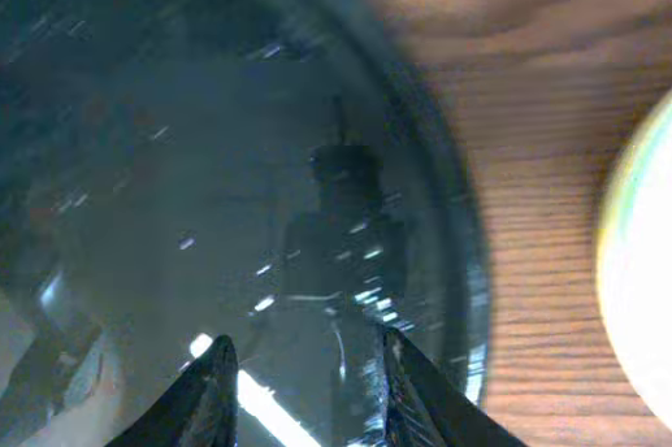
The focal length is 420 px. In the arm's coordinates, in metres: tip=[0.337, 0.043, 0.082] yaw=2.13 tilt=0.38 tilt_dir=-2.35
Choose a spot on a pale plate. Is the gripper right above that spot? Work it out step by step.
Pale plate: pixel (664, 265)
Spot straight below the gripper: (315, 279)
Gap right in the picture ~ 0.142 m
Gap up in the picture ~ 0.009 m
Picture right, in the arm's axes = (cos(yaw), sin(yaw)) = (cos(2.13), sin(2.13)) = (-0.531, 0.848)
Picture up, in the arm's axes = (-sin(yaw), cos(yaw)) = (-0.848, -0.531)
Move = gap right * picture right + gap up * picture up = 0.142 * (-0.531, 0.848) + 0.009 * (-0.848, -0.531) = (-0.083, 0.116) m
Target = tip + move = (0.337, 0.043) + (-0.083, 0.116) = (0.254, 0.159) m
Length of the move = sqrt((-0.083)**2 + 0.116**2) = 0.143 m
Lined up (within 0.02 m)? 0.143 >= 0.02, so no
